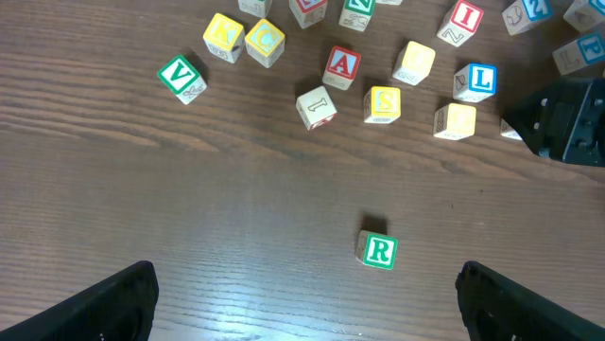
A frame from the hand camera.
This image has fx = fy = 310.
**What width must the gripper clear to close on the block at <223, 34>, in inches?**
Around 1.5 inches across.

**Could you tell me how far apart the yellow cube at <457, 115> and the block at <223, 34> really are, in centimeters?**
I get 24.6 centimeters.

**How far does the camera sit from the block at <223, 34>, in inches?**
Its depth is about 11.7 inches.

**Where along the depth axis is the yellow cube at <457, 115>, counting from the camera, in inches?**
It's 12.2 inches away.

